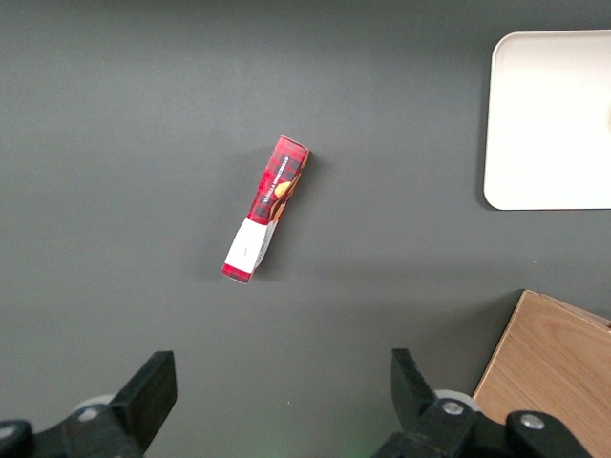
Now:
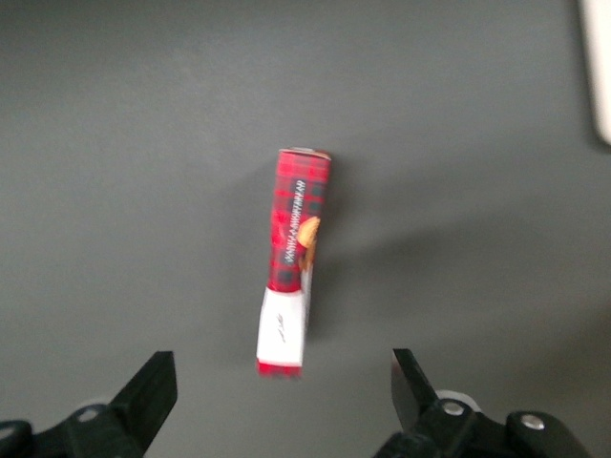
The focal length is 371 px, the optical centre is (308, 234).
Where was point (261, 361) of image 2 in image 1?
[226, 263]
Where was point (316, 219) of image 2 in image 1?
[290, 184]
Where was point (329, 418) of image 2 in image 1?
[256, 338]
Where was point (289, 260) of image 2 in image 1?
[266, 202]
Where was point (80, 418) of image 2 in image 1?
on the gripper
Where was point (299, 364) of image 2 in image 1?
[250, 272]
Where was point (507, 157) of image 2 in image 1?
[423, 191]
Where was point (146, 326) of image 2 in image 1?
[150, 231]
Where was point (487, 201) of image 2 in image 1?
[403, 216]
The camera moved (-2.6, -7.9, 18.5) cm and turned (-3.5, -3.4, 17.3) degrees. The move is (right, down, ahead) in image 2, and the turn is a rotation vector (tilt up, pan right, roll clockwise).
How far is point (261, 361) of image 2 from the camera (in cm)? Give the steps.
Match in image 1: (226, 263)
Lens distortion: small
With the camera's turn undone = (226, 263) rotated by (3.5, 3.4, -17.3) degrees = (258, 260)
Shift in y = 260 − 361 = -101 px
Pixels from centre = 260 − 234 = 26 px
Depth = (focal length × move down − pixels from centre × move ahead) / shift = (371 × (-7.9) − 26 × 18.5) / (-101) = (-2930.9 − 481) / (-101) = -3411.9 / (-101) = 33.8 cm
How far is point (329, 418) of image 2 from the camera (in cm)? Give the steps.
Match in image 1: (256, 338)
Lens distortion: small
With the camera's turn undone = (256, 338) rotated by (3.5, 3.4, -17.3) degrees = (308, 321)
Shift in y = 321 − 418 = -97 px
Pixels from centre = 321 − 234 = 87 px
Depth = (focal length × move down − pixels from centre × move ahead) / shift = (371 × (-7.9) − 87 × 18.5) / (-97) = (-2930.9 − 1609.5) / (-97) = -4540.4 / (-97) = 46.8 cm
